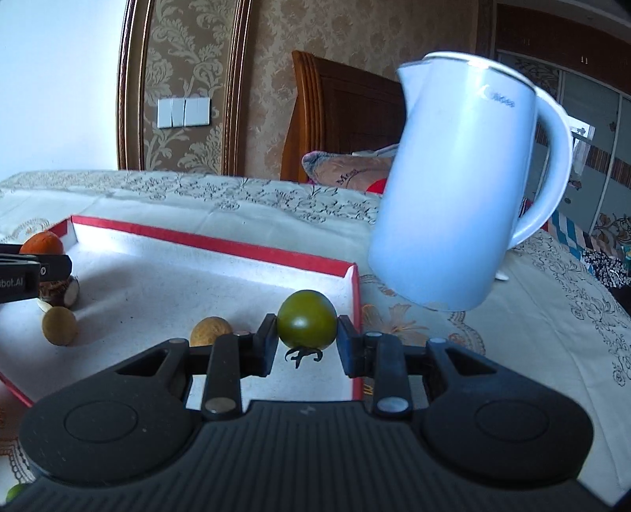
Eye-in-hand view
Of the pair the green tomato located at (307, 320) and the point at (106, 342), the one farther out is the point at (106, 342).
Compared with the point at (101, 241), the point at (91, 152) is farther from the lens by 43.0 centimetres.
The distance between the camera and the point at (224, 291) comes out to 24.0 centimetres.
